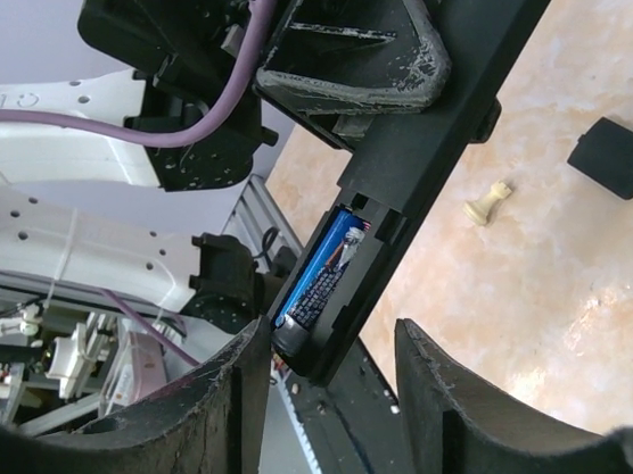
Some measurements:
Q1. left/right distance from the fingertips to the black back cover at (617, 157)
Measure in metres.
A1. Close to 0.185 m right.

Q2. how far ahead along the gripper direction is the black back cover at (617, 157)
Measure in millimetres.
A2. 181 mm along the approach axis.

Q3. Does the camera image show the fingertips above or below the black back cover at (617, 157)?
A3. In the camera image, the fingertips are below the black back cover at (617, 157).

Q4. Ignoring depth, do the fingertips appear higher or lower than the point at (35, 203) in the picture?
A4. In the picture, the fingertips appear lower than the point at (35, 203).

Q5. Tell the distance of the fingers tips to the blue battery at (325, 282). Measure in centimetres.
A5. About 1.4 cm straight-line.

